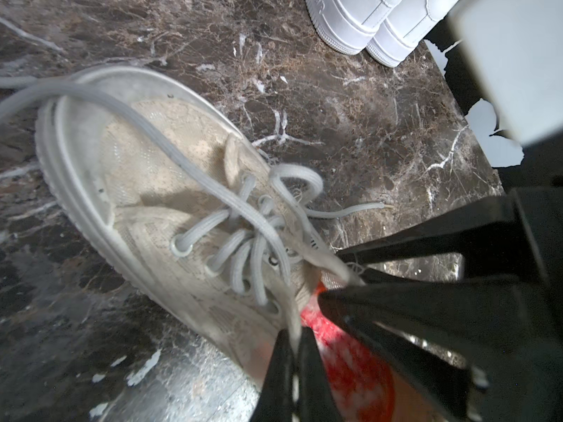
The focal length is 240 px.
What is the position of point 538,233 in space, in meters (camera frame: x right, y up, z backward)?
(0.084, -0.007, -0.075)

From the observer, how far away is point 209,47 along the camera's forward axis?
0.650 ft

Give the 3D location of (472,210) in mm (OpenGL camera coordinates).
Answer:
(79, 0, -95)

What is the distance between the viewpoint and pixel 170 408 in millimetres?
132

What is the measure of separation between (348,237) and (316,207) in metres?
0.04

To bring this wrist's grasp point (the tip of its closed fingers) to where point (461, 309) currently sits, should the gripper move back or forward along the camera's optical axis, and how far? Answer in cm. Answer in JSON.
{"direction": "back", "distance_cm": 2.6}

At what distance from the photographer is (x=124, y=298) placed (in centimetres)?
13.4

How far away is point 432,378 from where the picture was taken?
96mm

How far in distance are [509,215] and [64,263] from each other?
20.1 cm

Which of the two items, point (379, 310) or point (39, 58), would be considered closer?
point (379, 310)

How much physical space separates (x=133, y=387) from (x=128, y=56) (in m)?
0.19

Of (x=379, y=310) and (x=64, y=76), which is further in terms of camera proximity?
(x=64, y=76)

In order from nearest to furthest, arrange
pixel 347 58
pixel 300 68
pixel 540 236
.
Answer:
pixel 540 236 → pixel 300 68 → pixel 347 58

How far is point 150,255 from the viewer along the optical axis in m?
0.10

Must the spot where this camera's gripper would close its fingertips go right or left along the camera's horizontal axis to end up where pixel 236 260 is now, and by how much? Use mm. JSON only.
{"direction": "left", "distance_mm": 23}

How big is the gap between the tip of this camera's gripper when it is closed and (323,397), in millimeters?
34

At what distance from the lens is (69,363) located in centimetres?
11.9

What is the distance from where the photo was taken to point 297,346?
83 mm

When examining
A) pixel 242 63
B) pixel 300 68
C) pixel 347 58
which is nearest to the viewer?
pixel 242 63

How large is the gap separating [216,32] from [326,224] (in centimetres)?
18.4

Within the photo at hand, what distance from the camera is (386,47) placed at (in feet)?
0.96

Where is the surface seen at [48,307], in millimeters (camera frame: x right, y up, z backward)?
(-112, -44, -120)

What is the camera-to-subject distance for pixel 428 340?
7.6cm

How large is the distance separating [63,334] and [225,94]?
17.4cm

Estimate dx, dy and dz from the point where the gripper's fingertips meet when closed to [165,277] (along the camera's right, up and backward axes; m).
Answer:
(-0.052, 0.022, -0.006)

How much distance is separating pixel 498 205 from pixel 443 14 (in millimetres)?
283

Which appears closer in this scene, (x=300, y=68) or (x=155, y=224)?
(x=155, y=224)
